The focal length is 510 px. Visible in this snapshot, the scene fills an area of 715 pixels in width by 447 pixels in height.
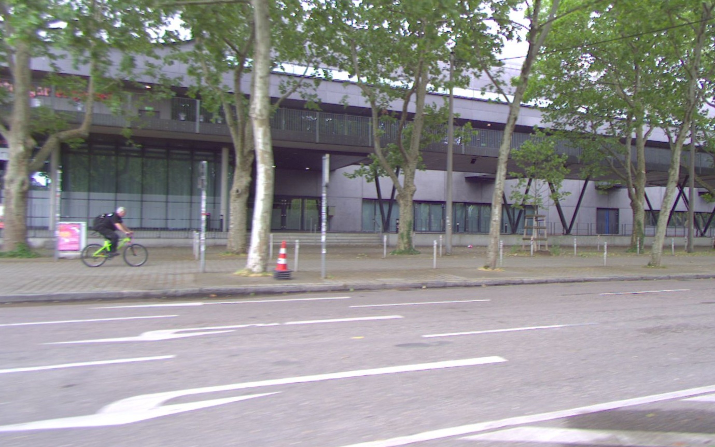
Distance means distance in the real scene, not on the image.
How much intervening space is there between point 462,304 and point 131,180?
972 inches

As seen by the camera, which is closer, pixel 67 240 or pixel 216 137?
pixel 67 240

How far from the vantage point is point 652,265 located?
688 inches

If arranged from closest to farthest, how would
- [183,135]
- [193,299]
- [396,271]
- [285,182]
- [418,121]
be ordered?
[193,299], [396,271], [418,121], [183,135], [285,182]

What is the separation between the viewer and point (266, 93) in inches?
525

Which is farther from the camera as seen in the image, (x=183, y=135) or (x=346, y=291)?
(x=183, y=135)

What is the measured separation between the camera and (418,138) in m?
26.5

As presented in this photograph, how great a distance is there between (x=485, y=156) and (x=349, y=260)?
1819 centimetres

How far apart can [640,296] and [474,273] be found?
502 centimetres

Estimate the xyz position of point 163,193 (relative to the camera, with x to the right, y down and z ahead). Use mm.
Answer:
(-10722, -1625, 29455)

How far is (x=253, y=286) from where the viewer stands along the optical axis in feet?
40.1

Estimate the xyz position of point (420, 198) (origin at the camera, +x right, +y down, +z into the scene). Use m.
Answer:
(5.44, -2.09, 43.46)

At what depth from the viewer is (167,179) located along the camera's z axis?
29.7m

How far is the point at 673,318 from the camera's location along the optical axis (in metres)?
7.67

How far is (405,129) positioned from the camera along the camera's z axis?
25.1m

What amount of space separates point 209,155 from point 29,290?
20.3m

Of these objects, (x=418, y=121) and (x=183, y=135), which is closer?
(x=418, y=121)

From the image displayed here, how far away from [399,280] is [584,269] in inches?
275

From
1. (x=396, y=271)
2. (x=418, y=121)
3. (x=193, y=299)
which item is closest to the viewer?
(x=193, y=299)

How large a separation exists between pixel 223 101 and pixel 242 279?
1135cm

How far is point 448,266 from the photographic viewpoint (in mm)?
16027

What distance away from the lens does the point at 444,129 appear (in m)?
25.3

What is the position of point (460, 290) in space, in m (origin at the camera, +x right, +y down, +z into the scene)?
(2.36, 1.47, 11.50)
